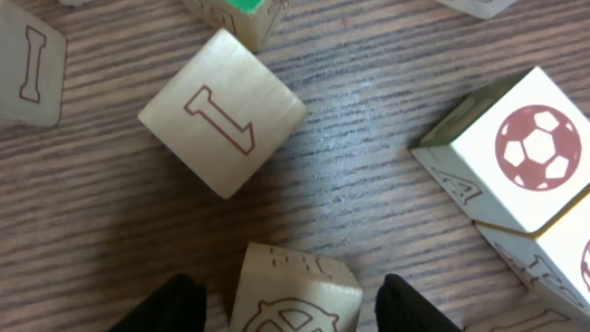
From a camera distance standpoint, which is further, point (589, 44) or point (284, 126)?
point (589, 44)

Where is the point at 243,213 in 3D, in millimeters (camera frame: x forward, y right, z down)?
(116, -17, 15)

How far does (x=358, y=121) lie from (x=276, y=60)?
3.3 centimetres

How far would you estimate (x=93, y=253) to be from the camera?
11.3 centimetres

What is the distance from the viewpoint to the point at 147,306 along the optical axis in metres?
0.074

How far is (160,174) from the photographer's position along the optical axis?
11.5 cm

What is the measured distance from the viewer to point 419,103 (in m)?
0.120

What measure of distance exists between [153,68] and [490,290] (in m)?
0.131

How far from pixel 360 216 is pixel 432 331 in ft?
0.181

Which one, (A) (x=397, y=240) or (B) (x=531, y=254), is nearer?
(B) (x=531, y=254)

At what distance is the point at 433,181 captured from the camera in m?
0.120

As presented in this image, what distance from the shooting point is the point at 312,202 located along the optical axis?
0.384ft

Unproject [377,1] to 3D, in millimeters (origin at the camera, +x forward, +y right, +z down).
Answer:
(120, 27, -54)

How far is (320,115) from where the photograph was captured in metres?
0.118

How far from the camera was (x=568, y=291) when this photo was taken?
96 mm

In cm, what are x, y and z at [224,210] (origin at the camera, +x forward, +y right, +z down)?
(11.6, -2.3, 1.4)

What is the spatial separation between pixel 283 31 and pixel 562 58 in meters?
0.093

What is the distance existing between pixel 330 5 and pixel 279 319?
0.096 m

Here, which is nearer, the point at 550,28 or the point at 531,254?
the point at 531,254

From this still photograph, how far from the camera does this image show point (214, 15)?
0.102 m

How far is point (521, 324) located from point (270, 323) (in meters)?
0.081
